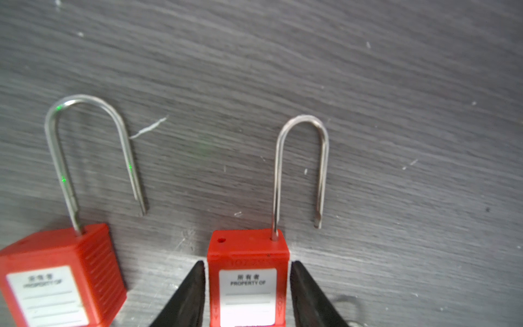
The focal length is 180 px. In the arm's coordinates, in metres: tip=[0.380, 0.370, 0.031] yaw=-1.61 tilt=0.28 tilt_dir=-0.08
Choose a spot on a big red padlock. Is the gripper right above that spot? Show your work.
Big red padlock: at (248, 256)
Where the gripper would land: (247, 269)
Offset right in the image ≈ 0.000 m
Offset up in the image ≈ 0.015 m
Image right, in the arm's axes = (cos(yaw), sin(yaw)) = (cos(-1.61), sin(-1.61)) = (-0.039, -0.999)
Image up, in the arm's axes = (-sin(yaw), cos(yaw)) = (0.999, -0.039)
Move = offset right × image right + offset up × image up = 0.000 × (-0.039, -0.999) + 0.015 × (0.999, -0.039) = (0.015, -0.001) m
Goal = tip + move = (0.380, 0.370) + (0.015, -0.001) = (0.395, 0.369) m
Distance to move = √(0.015² + (-0.001)²) = 0.015 m
Lined up (within 0.02 m)? 0.015 < 0.02, so yes
